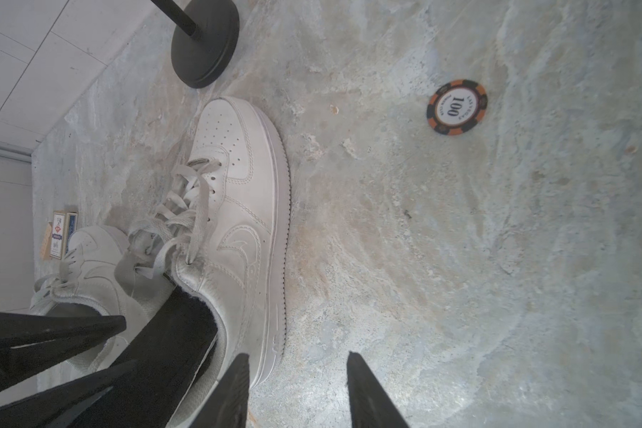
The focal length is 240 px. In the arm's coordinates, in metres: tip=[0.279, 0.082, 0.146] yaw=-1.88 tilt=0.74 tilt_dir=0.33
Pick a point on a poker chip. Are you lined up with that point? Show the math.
Poker chip: pixel (456, 107)
Where the gripper would land if lowered vertically: (372, 304)
Gap right in the image ≈ 0.071 m
Gap up in the image ≈ 0.152 m
Image right, in the arm's axes = (cos(yaw), sin(yaw)) = (cos(-1.88), sin(-1.88)) = (-0.304, -0.953)
Image up, in the arm's axes = (-sin(yaw), cos(yaw)) = (0.953, -0.304)
Move = gap right × image right + gap up × image up = 0.071 × (-0.304, -0.953) + 0.152 × (0.953, -0.304) = (0.123, -0.114) m
Goal = tip + move = (0.279, 0.082) + (0.123, -0.114) = (0.402, -0.032) m
Length of the move = √(0.123² + (-0.114)²) = 0.168 m
Lined up (within 0.02 m)? 0.168 ≥ 0.02, so no
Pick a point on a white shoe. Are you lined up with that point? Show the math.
White shoe: pixel (83, 291)
Where the gripper would land if lowered vertically: (372, 304)
Gap right in the image ≈ -0.316 m
Gap up in the image ≈ -0.003 m
Image right, in the arm's axes = (cos(yaw), sin(yaw)) = (cos(-1.88), sin(-1.88)) = (-0.304, -0.953)
Image up, in the arm's axes = (-sin(yaw), cos(yaw)) = (0.953, -0.304)
Move = gap right × image right + gap up × image up = -0.316 × (-0.304, -0.953) + (-0.003) × (0.953, -0.304) = (0.093, 0.302) m
Goal = tip + move = (0.279, 0.082) + (0.093, 0.302) = (0.372, 0.384) m
Length of the move = √(0.093² + 0.302²) = 0.316 m
Lined up (within 0.02 m)? 0.316 ≥ 0.02, so no
